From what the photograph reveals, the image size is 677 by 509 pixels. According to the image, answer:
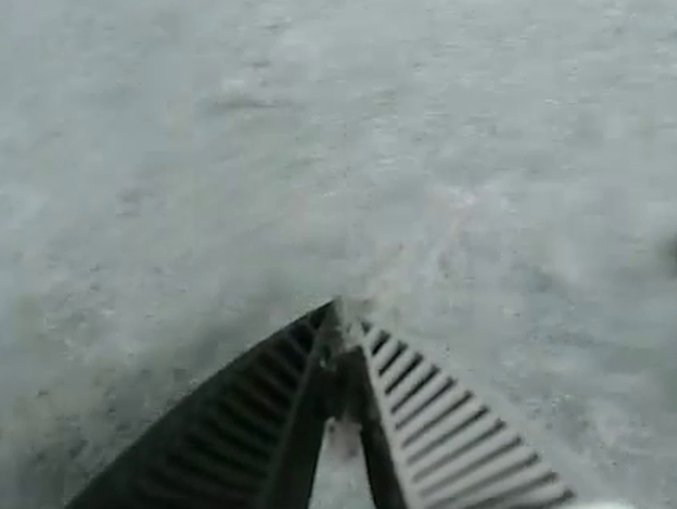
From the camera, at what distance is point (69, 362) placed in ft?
0.755

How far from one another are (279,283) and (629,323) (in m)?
0.108

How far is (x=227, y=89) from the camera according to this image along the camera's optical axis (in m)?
0.307

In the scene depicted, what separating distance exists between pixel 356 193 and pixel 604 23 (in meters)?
0.136

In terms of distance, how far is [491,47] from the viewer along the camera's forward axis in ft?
0.979

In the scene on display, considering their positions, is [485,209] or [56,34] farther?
[56,34]

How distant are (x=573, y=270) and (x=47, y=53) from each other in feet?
0.862

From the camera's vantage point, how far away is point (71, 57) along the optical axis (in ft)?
1.115

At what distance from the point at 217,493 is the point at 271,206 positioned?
175 millimetres

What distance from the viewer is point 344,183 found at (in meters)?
0.261

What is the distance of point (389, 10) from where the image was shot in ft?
1.071

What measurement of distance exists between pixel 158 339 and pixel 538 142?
0.486ft

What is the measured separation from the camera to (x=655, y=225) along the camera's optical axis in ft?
0.750

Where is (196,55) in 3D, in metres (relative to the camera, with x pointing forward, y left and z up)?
(0.326, 0.064, 0.090)

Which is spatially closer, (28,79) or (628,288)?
(628,288)

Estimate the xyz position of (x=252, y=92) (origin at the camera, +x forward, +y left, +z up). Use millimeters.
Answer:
(303, 36, 68)

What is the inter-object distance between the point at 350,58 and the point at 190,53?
0.075 m

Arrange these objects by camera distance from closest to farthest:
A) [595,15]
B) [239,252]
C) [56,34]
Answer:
[239,252], [595,15], [56,34]

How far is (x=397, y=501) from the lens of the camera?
90 mm

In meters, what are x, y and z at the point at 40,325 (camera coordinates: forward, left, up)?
(0.241, 0.096, -0.023)

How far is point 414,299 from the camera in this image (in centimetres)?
22.5

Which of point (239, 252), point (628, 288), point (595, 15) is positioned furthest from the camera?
point (595, 15)

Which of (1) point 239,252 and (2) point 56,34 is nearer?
(1) point 239,252
